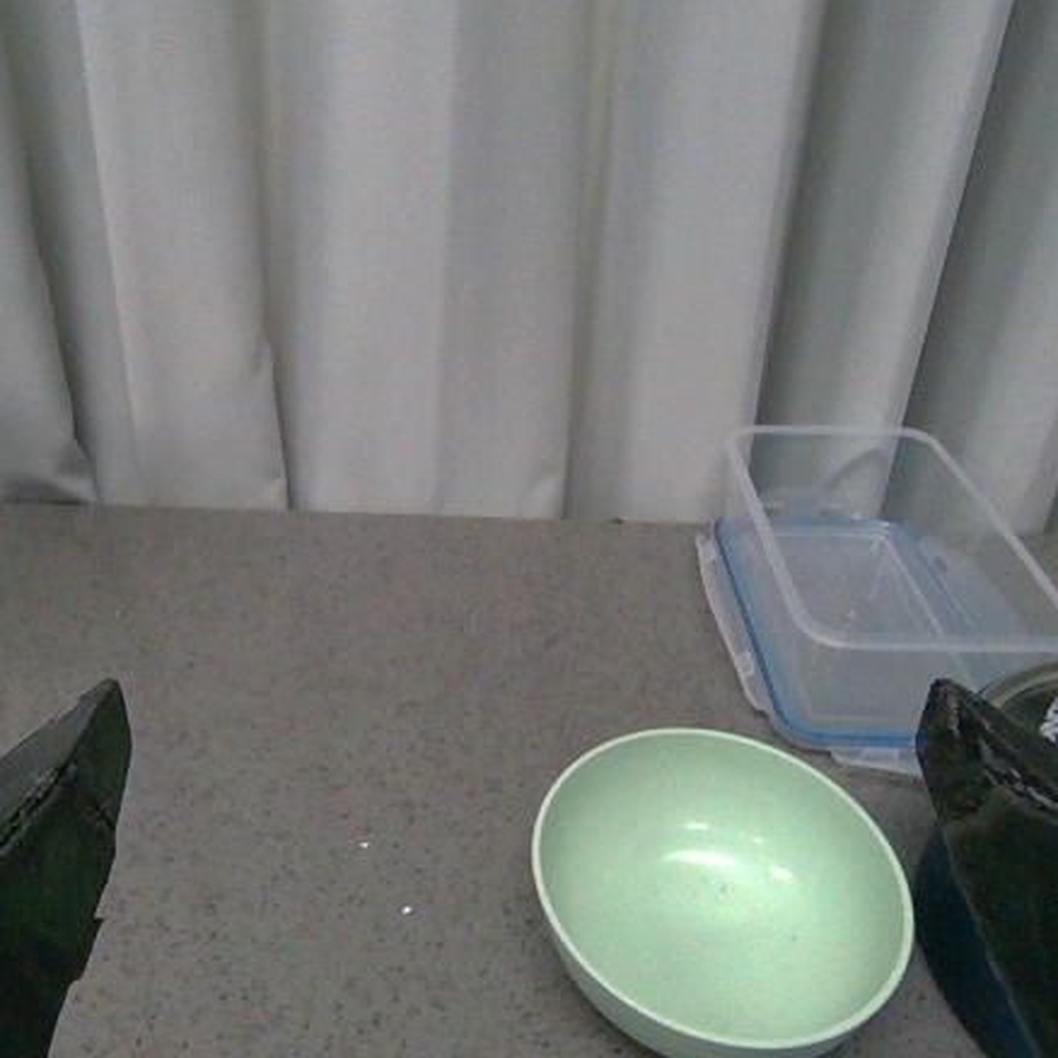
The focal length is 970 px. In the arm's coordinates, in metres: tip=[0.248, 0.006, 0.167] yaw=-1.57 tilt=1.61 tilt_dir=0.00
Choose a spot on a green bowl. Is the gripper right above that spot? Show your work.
Green bowl: at (728, 911)
Spot straight below the gripper: below the picture
Error right in the picture ≈ 0.109 m
Error up in the picture ≈ 0.191 m
Picture right, in the arm's axes = (cos(yaw), sin(yaw)) = (cos(-1.57), sin(-1.57)) = (0.001, -1.000)
Picture up, in the arm's axes = (-sin(yaw), cos(yaw)) = (1.000, 0.001)
Move = error right · picture right + error up · picture up = 0.109 · (0.001, -1.000) + 0.191 · (1.000, 0.001) = (0.191, -0.109) m
New position = tip + move = (0.248, 0.006) + (0.191, -0.109) = (0.439, -0.103) m
Distance to move = √(0.191² + (-0.109)²) = 0.220 m
Lined up (within 0.02 m)? 0.220 ≥ 0.02, so no
